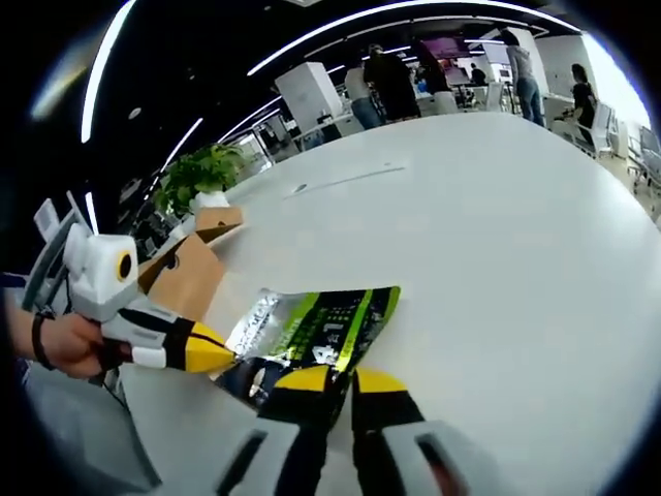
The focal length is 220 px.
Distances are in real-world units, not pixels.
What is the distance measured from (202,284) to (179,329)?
0.149 meters

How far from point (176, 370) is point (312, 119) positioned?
19.187 feet

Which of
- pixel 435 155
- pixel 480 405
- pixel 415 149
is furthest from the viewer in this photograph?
pixel 415 149

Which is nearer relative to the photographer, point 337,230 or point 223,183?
point 337,230

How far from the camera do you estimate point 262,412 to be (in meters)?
0.064

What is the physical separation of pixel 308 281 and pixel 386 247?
0.287ft

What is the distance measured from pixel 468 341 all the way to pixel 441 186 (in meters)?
0.217

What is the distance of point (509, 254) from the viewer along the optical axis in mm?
141

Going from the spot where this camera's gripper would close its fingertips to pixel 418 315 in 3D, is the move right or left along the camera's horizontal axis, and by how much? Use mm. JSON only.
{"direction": "right", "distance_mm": 45}

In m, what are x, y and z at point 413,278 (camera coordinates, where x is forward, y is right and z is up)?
(0.171, 0.060, -0.010)

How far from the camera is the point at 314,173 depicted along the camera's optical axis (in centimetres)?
55.9

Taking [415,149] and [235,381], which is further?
[415,149]

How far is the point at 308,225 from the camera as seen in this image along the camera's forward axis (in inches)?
12.70

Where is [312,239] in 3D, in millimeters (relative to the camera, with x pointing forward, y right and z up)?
(286, -37, 35)

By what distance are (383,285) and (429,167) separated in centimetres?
25.0

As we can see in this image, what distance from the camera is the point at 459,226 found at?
190 mm

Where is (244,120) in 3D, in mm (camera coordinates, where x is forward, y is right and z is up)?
(4744, -2728, 4150)

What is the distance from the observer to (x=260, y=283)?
261 millimetres

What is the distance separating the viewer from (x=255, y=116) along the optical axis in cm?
475.8

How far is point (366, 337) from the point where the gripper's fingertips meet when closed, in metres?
0.012

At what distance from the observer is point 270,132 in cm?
515.3

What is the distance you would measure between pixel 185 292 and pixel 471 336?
328 millimetres

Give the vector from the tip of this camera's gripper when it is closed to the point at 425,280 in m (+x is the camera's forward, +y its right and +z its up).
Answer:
(0.037, 0.057, 0.044)

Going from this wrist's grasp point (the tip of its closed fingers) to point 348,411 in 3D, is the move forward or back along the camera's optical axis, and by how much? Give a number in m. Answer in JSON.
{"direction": "back", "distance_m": 0.019}

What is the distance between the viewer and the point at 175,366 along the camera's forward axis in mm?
129

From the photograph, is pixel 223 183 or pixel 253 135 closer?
pixel 223 183

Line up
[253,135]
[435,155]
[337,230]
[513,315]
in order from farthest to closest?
1. [253,135]
2. [435,155]
3. [337,230]
4. [513,315]
